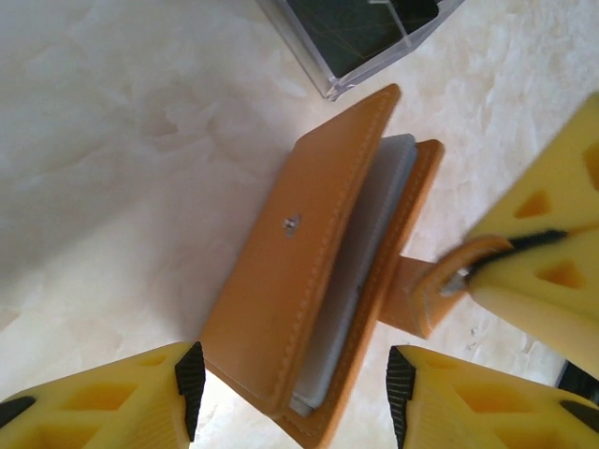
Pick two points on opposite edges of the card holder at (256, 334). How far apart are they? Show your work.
Actual size ≈ 10.0 cm
Opposite edges: (256, 407), (399, 92)
Size in the image = √((399 − 256)² + (407 − 92)²) = 346 px
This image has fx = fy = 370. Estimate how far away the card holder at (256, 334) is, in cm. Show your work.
Distance from the camera = focal length × actual size / size in the image = 370 × 10.0 / 346 = 10.7 cm
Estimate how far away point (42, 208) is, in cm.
12.4
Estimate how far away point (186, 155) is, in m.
0.152
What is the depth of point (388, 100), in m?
0.115
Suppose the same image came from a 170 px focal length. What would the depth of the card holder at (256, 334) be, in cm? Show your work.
Distance from the camera = focal length × actual size / size in the image = 170 × 10.0 / 346 = 4.9 cm
